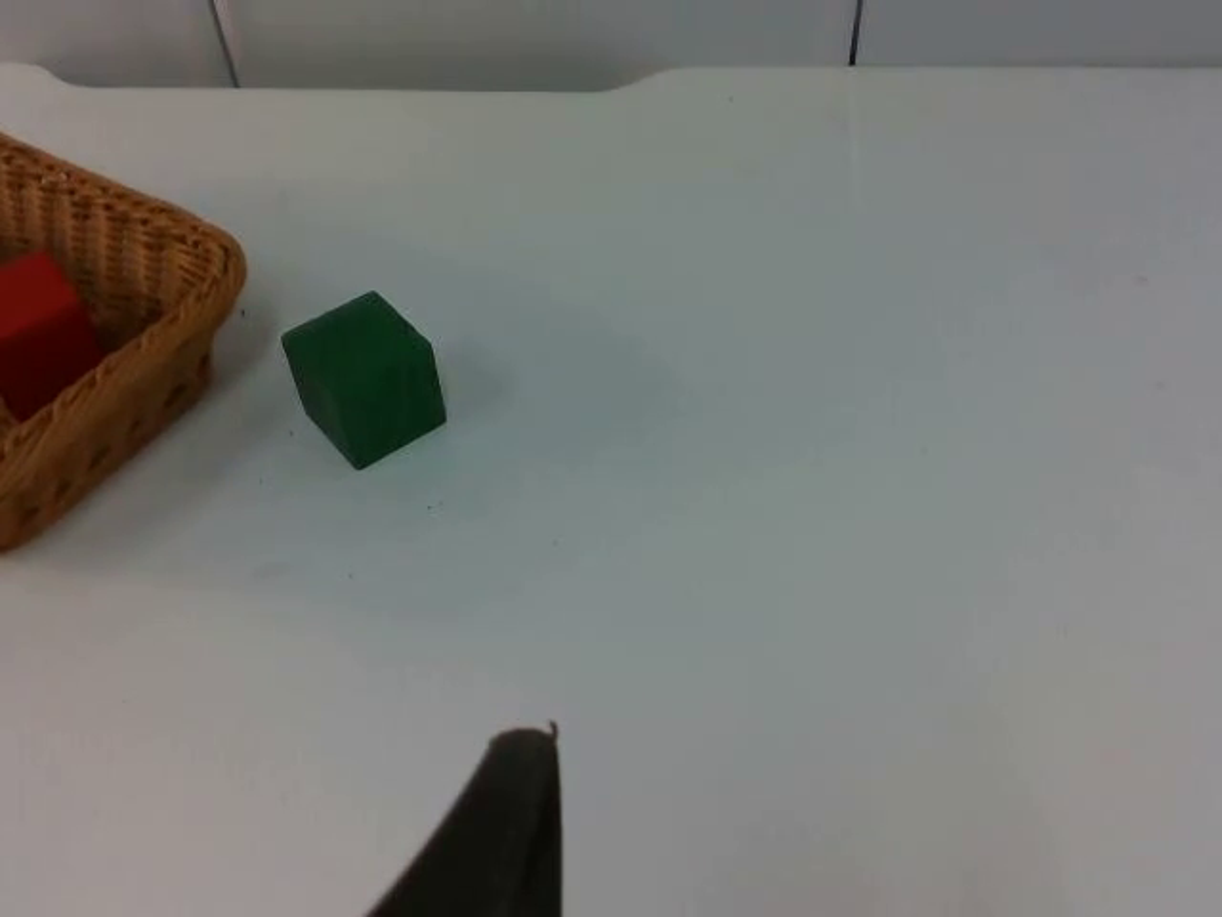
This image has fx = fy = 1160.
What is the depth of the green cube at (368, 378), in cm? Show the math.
Physical size ~ 6.7 cm
Opposite edges: (334, 310), (402, 446)
Apparent size = sqrt((402 - 334)**2 + (446 - 310)**2) = 152 px
Distance from the camera = focal length * physical size / apparent size = 1160 * 6.7 / 152 = 51.1 cm
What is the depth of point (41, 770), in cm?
43.6
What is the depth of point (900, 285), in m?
0.595
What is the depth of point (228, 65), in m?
0.761
